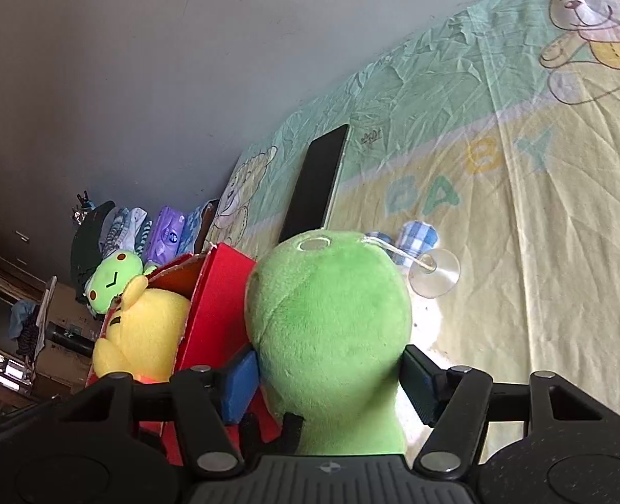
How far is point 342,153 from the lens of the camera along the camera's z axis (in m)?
0.440

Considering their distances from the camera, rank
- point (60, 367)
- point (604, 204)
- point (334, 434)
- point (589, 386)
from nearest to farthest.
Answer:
point (334, 434) → point (589, 386) → point (604, 204) → point (60, 367)

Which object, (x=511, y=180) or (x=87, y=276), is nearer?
(x=511, y=180)

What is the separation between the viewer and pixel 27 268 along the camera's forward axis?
81.95 inches

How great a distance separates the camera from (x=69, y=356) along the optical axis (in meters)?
1.175

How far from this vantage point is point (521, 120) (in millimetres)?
266

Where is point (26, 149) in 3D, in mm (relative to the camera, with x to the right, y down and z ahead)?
(-865, -312, 891)

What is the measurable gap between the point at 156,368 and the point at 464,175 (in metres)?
0.299

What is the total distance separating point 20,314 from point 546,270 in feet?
5.435

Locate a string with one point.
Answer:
(397, 250)

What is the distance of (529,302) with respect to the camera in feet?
0.662

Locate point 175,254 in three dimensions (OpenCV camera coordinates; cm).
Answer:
(-29.6, 0.5, 80.1)

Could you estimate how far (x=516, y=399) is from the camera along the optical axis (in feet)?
0.258

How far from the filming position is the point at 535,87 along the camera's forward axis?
266 mm

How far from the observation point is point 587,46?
0.763ft

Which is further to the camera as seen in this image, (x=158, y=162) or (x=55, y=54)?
(x=158, y=162)

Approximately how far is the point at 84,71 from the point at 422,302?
0.773 meters

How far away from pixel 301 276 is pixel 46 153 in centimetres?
113.8
